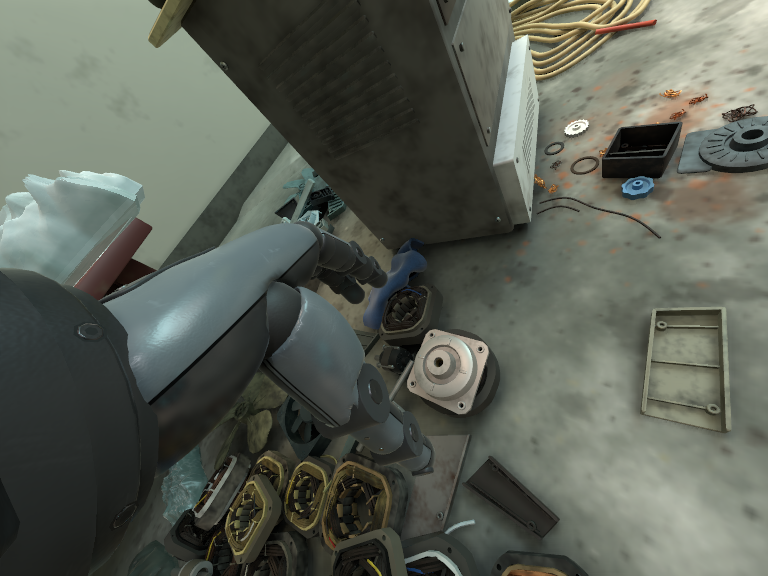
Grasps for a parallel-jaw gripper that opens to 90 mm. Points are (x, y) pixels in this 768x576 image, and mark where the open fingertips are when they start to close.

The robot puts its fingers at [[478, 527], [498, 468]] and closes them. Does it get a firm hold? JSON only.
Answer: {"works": false, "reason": "blocked"}

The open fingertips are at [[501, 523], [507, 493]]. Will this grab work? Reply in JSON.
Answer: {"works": true}

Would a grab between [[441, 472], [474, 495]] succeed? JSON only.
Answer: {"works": false, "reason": "blocked"}

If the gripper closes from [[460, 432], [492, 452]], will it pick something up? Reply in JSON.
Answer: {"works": false, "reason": "off_balance"}

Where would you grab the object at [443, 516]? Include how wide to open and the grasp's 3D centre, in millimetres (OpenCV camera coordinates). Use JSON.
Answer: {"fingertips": [[437, 487], [469, 507]], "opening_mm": 34, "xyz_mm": [68, 207, 278]}

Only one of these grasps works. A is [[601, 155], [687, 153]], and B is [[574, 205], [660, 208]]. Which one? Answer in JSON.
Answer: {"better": "A", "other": "misses"}

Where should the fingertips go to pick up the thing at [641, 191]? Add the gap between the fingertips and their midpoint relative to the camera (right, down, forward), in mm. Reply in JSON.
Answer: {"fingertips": [[594, 168], [679, 167]], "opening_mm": 80, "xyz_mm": [298, -144, 334]}

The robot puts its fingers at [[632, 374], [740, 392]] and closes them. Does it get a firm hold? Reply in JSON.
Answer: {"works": true}

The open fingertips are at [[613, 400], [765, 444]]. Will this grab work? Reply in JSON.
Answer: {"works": false, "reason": "off_balance"}

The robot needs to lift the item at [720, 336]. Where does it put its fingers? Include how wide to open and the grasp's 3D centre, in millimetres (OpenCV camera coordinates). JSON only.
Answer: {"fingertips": [[628, 354], [747, 375]], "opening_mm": 68, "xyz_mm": [250, 63, 234]}

